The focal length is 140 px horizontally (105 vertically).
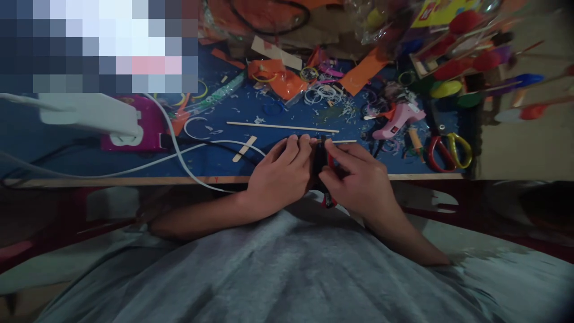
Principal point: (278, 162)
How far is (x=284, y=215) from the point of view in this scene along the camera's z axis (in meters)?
0.252

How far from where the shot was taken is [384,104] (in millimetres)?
271

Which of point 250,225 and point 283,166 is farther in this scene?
point 250,225

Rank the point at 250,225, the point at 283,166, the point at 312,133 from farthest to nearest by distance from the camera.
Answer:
1. the point at 312,133
2. the point at 250,225
3. the point at 283,166

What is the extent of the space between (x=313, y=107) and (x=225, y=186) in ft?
0.791

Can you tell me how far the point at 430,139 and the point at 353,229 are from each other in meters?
0.285

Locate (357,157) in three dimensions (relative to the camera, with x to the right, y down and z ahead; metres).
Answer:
(0.109, -0.010, 0.197)

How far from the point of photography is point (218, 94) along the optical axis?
0.747ft

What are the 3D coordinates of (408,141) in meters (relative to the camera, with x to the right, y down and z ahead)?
(0.256, -0.057, 0.279)

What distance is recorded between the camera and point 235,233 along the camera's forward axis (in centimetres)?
20.5

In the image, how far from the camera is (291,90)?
236 millimetres

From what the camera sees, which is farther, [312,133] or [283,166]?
[312,133]

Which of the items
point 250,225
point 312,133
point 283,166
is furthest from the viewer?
point 312,133

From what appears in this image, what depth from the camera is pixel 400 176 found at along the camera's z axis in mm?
283

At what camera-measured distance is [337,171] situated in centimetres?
21.8

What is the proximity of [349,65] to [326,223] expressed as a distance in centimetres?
38.8

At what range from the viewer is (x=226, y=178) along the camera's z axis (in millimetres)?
237

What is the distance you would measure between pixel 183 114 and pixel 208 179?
141mm

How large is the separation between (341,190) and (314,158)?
84 millimetres

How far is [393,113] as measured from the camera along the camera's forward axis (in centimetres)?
25.9

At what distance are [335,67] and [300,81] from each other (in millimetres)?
90

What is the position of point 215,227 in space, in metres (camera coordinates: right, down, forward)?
(-0.099, 0.133, 0.222)

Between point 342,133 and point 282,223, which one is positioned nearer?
point 282,223
